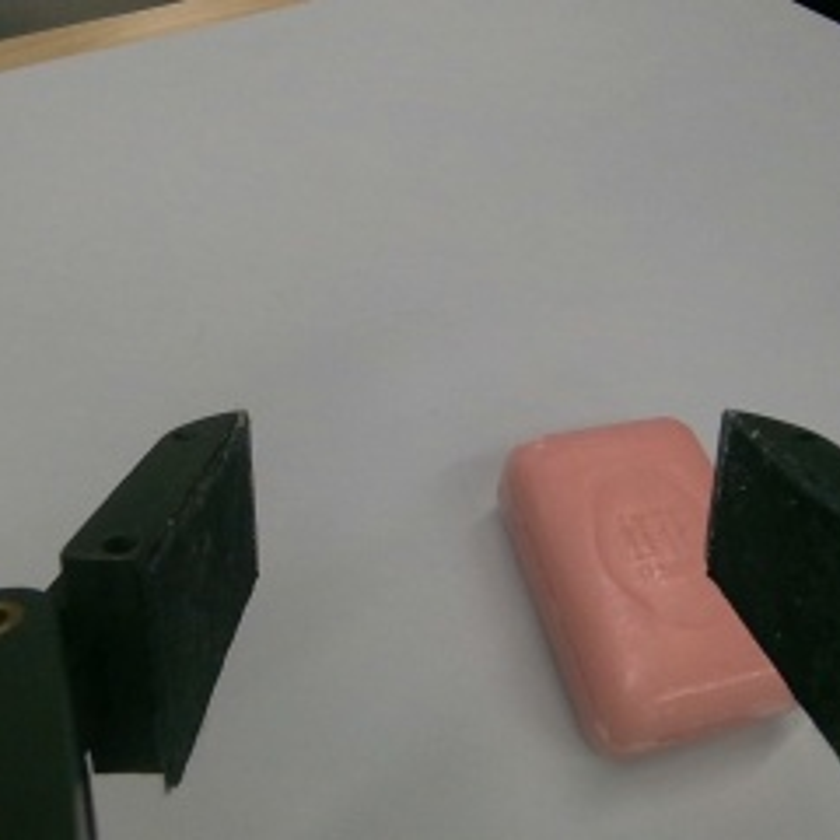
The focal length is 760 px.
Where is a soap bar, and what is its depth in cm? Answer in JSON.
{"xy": [638, 579], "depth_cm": 17.5}
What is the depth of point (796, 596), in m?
0.08
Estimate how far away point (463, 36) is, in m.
0.39
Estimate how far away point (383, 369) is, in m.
0.25
